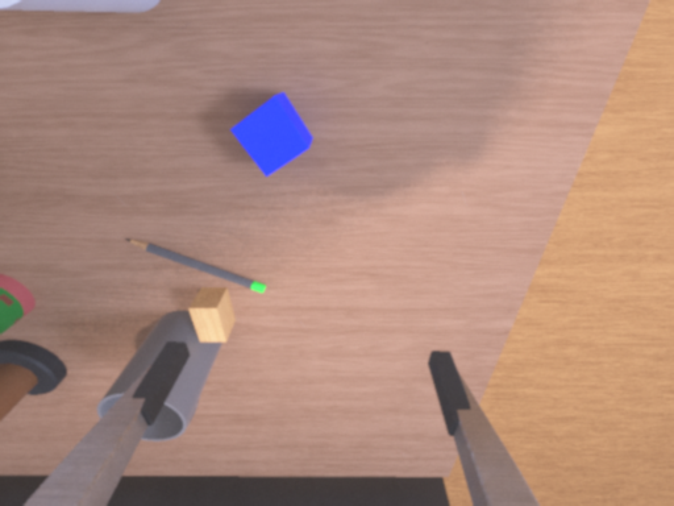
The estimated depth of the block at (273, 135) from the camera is 21.0 cm.
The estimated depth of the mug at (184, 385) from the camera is 29.0 cm.
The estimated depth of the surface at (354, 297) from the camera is 33.8 cm.
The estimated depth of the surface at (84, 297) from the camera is 34.0 cm.
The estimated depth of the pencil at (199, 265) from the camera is 30.7 cm.
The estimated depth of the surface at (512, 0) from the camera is 20.1 cm.
